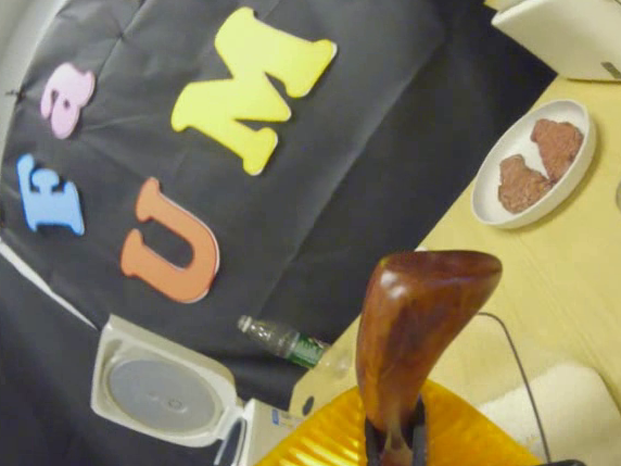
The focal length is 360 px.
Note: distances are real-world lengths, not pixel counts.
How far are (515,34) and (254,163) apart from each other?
1.916 feet

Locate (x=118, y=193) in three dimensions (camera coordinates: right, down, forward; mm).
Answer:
(-526, -120, 831)

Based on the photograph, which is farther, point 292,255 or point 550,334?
point 292,255

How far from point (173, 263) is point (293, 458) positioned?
854 millimetres

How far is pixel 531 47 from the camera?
33.3cm

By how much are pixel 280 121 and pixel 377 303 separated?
0.69 m

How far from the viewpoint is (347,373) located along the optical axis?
0.60 m

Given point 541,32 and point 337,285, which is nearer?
point 541,32

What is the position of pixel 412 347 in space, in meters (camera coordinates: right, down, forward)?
(0.025, 0.034, 0.083)

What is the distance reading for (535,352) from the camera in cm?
24.5

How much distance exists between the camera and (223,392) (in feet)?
1.55

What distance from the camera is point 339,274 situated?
0.81 meters

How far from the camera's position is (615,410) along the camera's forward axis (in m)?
0.14

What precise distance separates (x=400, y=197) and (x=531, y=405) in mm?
544

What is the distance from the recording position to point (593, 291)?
0.719 ft

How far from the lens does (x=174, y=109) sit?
2.446 feet

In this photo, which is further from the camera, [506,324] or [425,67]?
[425,67]
